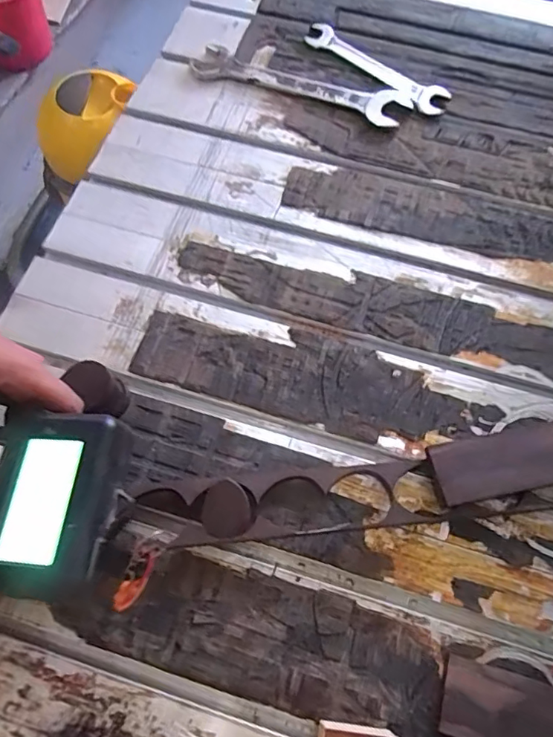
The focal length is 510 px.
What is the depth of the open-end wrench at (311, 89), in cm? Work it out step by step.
Opposite edges: (202, 56), (412, 110)
True span parallel to the image plane ≈ 24.8 cm
Span in pixels = √((412 - 202)² + (110 - 56)²) = 217 px
Depth = focal length × true span / span in pixels = 510 × 24.8 / 217 = 58.3 cm
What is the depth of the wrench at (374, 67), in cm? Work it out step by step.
Opposite edges: (306, 35), (444, 110)
True span parallel to the image plane ≈ 18.4 cm
Span in pixels = √((444 - 306)² + (110 - 35)²) = 157 px
Depth = focal length × true span / span in pixels = 510 × 18.4 / 157 = 59.8 cm
